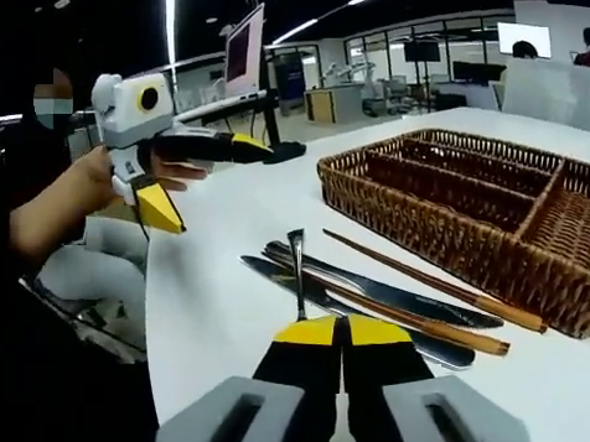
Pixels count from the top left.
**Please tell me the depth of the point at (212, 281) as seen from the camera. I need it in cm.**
24.1

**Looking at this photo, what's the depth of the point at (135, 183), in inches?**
7.3

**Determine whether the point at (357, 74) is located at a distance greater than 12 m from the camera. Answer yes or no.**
no

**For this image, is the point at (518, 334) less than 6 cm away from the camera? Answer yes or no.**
no

